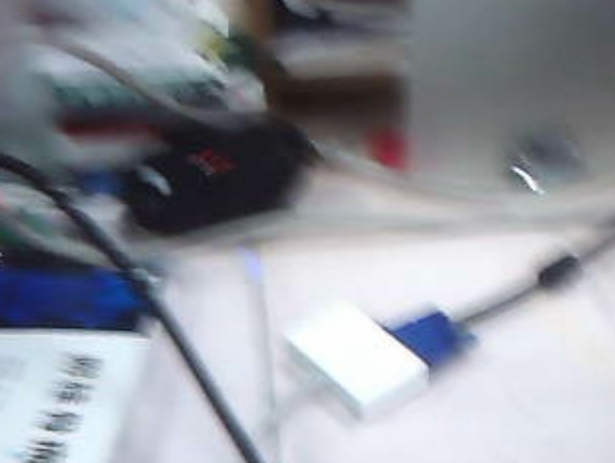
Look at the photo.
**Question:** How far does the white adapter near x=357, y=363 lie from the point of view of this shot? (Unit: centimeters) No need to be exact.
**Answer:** About 42 centimeters

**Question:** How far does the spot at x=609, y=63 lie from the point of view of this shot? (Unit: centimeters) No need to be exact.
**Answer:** About 54 centimeters

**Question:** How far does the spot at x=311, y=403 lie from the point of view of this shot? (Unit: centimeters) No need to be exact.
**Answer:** About 42 centimeters

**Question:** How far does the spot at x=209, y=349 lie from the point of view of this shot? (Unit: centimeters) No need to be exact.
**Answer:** About 45 centimeters

